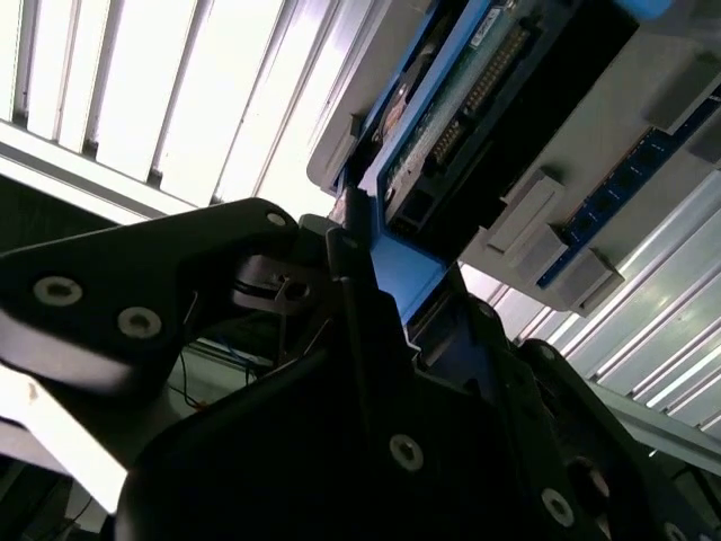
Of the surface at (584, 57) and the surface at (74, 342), the surface at (584, 57) is lower.
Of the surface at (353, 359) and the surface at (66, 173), the surface at (66, 173) is lower.
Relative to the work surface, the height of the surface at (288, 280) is 172 mm.
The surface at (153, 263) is 191 mm above the work surface.
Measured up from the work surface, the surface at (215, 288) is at 179 mm.
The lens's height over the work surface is 258 mm.
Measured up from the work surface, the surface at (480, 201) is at 149 mm.
